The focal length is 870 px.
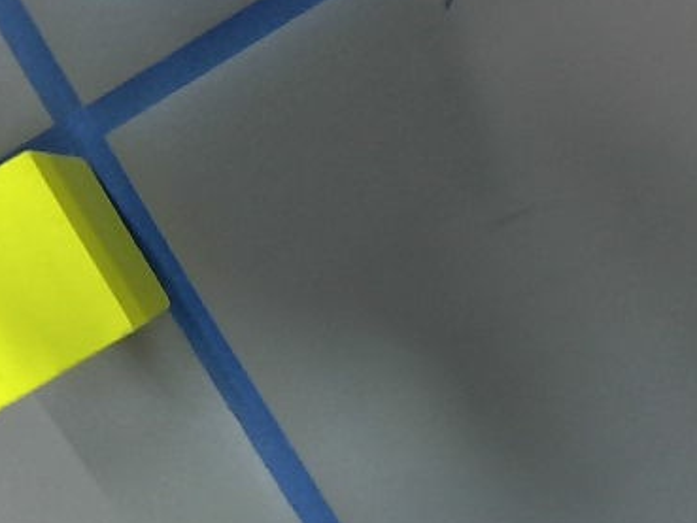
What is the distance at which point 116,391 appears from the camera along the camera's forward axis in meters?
0.257

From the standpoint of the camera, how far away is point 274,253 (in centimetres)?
25.5

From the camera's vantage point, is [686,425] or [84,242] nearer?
[84,242]

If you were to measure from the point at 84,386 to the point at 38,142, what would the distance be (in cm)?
7.3

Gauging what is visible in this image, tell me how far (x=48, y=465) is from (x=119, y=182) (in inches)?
3.49

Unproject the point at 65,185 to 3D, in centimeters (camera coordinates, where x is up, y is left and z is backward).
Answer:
(1.9, 7.0, -21.4)

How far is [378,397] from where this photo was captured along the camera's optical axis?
0.259 metres

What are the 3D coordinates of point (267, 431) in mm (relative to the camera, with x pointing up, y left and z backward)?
(-51, 24, -259)

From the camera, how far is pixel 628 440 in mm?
264

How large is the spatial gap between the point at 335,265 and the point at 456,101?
58 millimetres

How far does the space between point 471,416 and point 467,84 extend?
97 mm

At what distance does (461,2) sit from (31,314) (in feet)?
0.478

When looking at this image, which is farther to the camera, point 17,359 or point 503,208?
point 503,208

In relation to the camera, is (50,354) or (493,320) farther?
(493,320)

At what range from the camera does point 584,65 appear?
0.836 ft

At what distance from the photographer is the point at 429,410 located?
0.854 feet

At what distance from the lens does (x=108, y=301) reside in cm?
20.3

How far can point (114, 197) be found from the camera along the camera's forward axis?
0.252 m

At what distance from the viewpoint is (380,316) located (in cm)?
25.8

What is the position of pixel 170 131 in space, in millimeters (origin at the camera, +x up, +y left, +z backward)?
(38, 51, -252)
